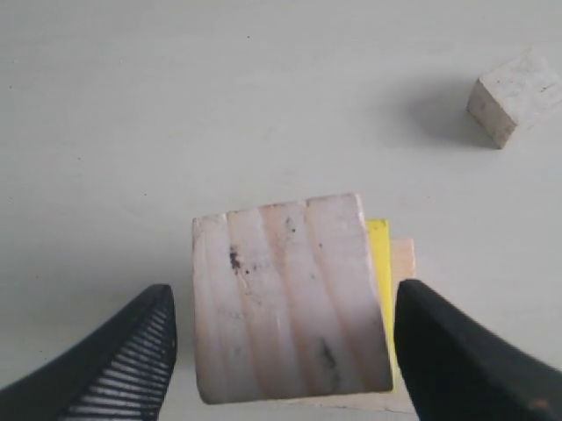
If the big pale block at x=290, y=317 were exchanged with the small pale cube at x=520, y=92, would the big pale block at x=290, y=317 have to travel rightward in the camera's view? yes
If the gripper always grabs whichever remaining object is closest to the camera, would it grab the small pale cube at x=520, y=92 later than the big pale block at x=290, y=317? yes
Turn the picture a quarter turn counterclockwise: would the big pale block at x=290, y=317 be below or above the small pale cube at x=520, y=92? below
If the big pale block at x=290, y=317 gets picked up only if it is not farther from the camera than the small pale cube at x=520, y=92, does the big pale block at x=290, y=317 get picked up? yes
